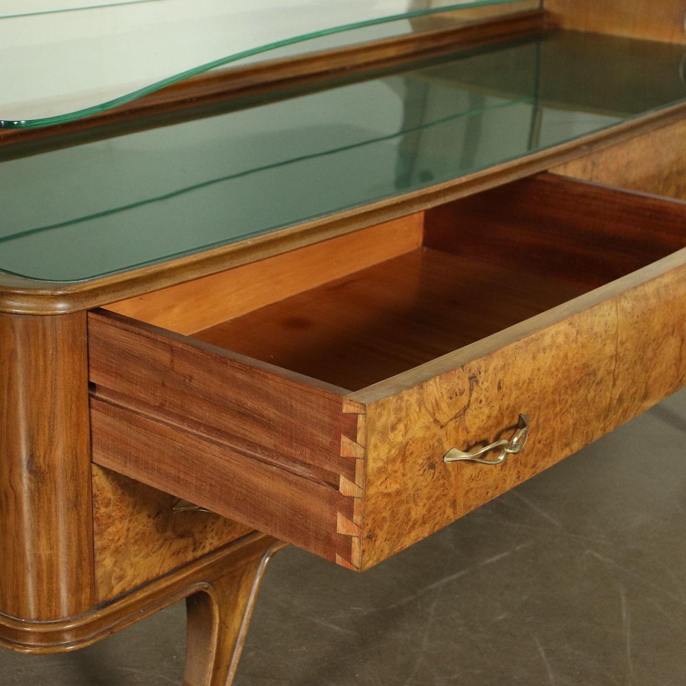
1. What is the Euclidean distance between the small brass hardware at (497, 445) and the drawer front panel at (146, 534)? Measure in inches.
About 15.7 inches apart.
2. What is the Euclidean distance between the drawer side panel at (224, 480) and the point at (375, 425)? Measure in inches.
About 7.0 inches apart.
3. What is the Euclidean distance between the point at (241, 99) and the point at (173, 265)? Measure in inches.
About 29.6 inches apart.
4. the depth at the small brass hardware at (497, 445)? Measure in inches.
That's 64.8 inches.
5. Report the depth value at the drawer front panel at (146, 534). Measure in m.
Looks like 1.801 meters.
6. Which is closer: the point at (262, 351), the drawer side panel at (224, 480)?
the drawer side panel at (224, 480)
